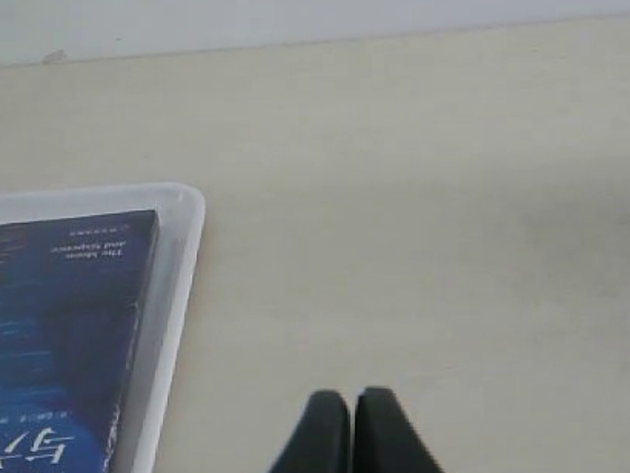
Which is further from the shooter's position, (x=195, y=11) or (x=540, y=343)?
(x=195, y=11)

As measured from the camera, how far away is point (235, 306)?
1.283 feet

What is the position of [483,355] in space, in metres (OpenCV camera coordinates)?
(0.077, 0.055, 0.344)

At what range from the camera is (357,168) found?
1.596ft

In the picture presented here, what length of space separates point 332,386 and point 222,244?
0.420 feet

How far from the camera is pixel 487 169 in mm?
469

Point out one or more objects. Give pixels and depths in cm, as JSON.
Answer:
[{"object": "tray", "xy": [163, 367], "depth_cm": 35.6}]

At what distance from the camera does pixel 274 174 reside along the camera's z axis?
1.613 feet

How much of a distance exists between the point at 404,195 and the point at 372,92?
0.471 ft

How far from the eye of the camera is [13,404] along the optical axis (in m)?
0.342

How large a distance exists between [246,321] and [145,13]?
0.363 meters

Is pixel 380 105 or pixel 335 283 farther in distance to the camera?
pixel 380 105

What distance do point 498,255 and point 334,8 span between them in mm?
322

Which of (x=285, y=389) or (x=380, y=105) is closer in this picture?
(x=285, y=389)

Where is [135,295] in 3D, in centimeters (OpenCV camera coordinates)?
(-9.2, 3.1, 39.7)

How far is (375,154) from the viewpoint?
498 millimetres

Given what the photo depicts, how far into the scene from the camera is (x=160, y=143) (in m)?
0.538

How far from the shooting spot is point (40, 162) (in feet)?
1.742
